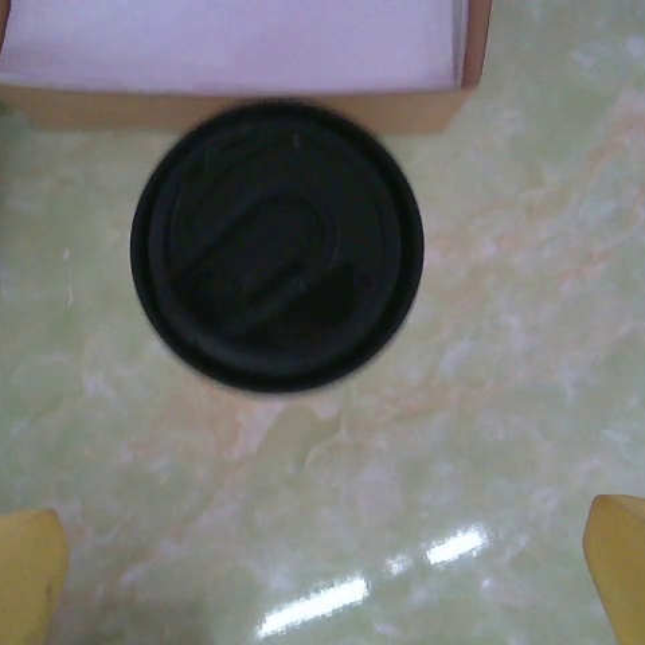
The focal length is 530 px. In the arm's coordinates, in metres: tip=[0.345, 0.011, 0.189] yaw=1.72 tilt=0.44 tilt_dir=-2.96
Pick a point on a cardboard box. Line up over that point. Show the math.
Cardboard box: pixel (93, 97)
Spot straight below the gripper: (327, 396)
Gap right in the picture ≈ -0.095 m
Gap up in the picture ≈ 0.135 m
Picture right, in the arm's axes = (cos(yaw), sin(yaw)) = (cos(1.72), sin(1.72)) = (-0.149, 0.989)
Picture up, in the arm's axes = (-sin(yaw), cos(yaw)) = (-0.989, -0.149)
Move = gap right * picture right + gap up * picture up = -0.095 * (-0.149, 0.989) + 0.135 * (-0.989, -0.149) = (-0.119, -0.114) m
Target = tip + move = (0.345, 0.011) + (-0.119, -0.114) = (0.226, -0.103) m
Length of the move = sqrt((-0.119)^2 + (-0.114)^2) = 0.165 m
Lined up before the move (within 0.02 m)? 0.165 >= 0.02, so no
